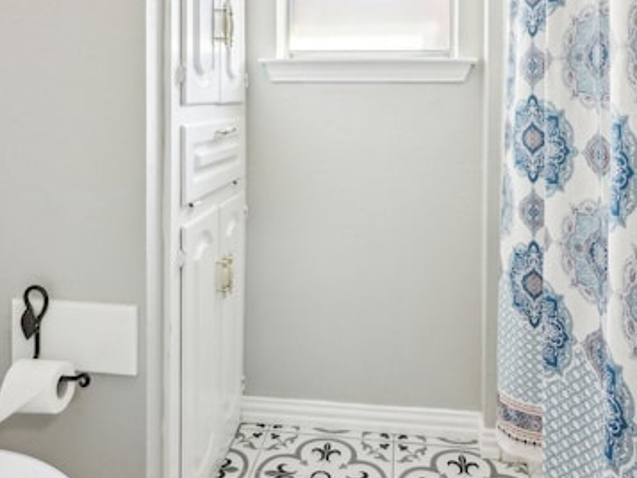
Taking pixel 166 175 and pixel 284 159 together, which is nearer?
pixel 166 175

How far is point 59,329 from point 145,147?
1.42ft

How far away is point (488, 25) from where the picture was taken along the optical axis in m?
1.76

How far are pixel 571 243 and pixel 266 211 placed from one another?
1193 millimetres

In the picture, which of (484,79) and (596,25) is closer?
(596,25)

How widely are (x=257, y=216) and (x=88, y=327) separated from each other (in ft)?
2.78

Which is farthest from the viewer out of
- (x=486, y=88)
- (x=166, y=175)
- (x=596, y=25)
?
(x=486, y=88)

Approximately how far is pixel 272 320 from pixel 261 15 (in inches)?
40.5

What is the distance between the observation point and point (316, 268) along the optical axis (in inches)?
80.8

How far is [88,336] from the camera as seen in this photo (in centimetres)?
129

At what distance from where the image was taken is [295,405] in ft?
6.93

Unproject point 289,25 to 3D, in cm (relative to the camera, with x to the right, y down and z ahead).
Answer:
(-10, -74, 204)

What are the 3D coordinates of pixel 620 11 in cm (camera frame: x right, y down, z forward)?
(35, -26, 67)

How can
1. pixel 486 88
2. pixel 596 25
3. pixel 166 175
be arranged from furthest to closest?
1. pixel 486 88
2. pixel 166 175
3. pixel 596 25

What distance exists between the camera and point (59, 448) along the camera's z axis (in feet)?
4.42

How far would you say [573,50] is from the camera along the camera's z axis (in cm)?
100

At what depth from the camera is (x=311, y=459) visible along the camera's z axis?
6.23 feet

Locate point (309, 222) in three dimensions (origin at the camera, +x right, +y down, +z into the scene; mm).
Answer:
(-30, -60, 2027)

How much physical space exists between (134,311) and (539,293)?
85cm

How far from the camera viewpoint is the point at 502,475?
71.7 inches

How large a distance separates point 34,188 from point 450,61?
1244 millimetres

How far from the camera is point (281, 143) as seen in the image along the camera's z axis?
199cm

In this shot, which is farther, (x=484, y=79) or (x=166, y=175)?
(x=484, y=79)
